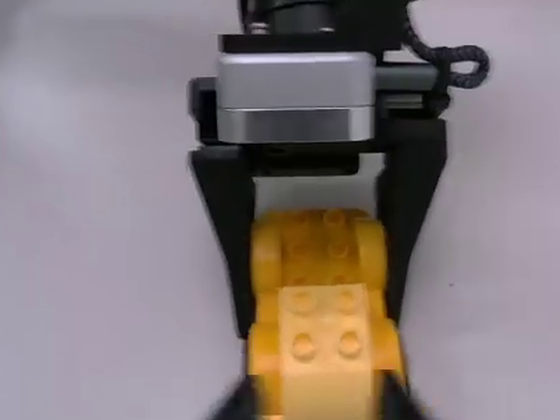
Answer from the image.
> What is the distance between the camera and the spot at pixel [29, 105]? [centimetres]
34.5 centimetres
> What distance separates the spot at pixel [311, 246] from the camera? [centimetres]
22.0 centimetres
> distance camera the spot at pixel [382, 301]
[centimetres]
20.7 centimetres
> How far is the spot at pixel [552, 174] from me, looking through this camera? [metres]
0.284 metres
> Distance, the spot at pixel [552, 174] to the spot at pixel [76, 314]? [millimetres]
258 millimetres
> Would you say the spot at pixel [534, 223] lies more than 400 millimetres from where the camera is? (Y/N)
N
